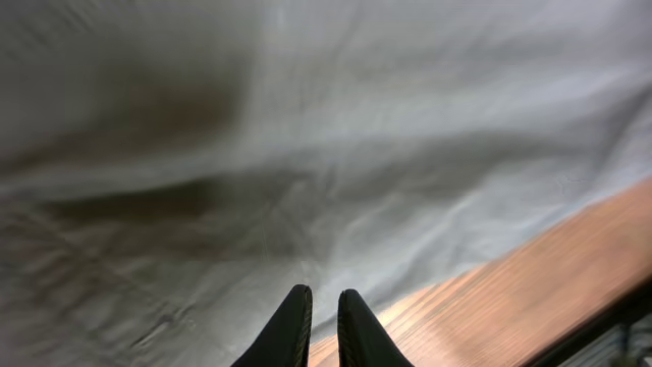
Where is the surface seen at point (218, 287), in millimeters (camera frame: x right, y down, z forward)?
(-62, 59, 188)

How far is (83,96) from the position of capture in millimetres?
130

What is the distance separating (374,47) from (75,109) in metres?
0.132

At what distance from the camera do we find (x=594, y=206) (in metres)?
0.277

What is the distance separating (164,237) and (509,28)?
21.4 cm

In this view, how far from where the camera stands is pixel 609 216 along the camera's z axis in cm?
29.1

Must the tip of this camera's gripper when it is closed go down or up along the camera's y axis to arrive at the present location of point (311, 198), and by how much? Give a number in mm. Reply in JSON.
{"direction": "up", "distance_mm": 26}

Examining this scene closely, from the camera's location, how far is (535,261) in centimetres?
28.2

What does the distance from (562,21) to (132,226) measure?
25.9cm

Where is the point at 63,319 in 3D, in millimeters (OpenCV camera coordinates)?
(-133, 68, 165)

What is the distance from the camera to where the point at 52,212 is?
0.143 m

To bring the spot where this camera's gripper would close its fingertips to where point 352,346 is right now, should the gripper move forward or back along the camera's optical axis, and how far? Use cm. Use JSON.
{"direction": "back", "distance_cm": 3.1}

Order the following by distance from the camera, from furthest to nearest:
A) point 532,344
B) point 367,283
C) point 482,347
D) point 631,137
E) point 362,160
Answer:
point 532,344 > point 482,347 > point 631,137 > point 367,283 > point 362,160

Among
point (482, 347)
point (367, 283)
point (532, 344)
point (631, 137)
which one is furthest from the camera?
point (532, 344)

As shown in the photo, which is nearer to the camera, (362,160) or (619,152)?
(362,160)

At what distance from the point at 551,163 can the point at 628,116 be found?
2.79 inches

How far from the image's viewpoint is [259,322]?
208mm

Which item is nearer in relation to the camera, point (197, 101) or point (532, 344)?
point (197, 101)

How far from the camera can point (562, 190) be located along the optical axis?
25.4cm

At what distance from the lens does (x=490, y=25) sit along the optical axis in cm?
17.6

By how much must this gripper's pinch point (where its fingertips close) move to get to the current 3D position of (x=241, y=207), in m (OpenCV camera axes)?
(-0.043, -0.022, 0.077)

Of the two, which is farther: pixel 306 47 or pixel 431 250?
pixel 431 250

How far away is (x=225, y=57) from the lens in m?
0.141

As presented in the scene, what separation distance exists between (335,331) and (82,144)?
190 millimetres

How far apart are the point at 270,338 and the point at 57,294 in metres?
0.155

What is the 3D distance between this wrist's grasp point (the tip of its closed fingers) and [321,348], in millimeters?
165

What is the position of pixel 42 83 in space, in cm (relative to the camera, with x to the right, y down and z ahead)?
(-10.8, -3.8, 12.4)
